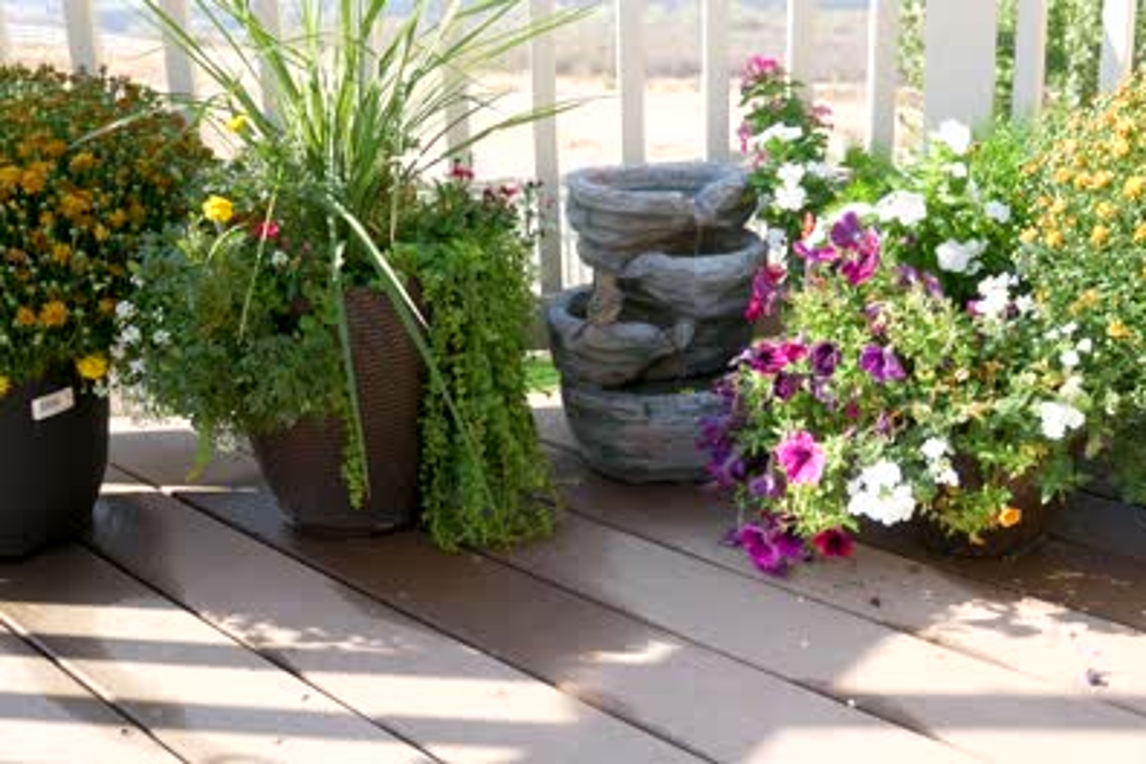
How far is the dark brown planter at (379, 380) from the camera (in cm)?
243.9
